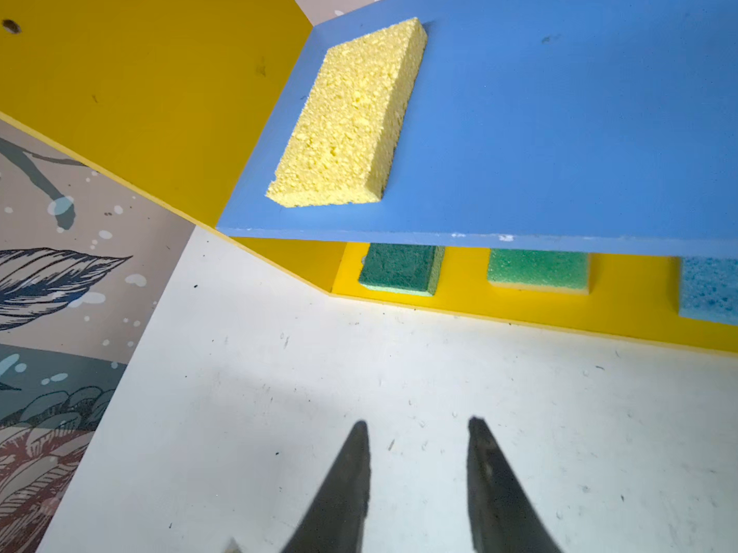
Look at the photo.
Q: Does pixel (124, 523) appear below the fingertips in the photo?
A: Yes.
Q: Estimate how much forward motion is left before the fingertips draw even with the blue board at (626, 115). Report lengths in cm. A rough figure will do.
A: 9 centimetres forward.
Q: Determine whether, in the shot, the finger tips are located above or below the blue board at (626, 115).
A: In the shot, the finger tips are below the blue board at (626, 115).
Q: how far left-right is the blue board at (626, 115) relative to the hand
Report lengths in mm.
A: That's 83 millimetres right.
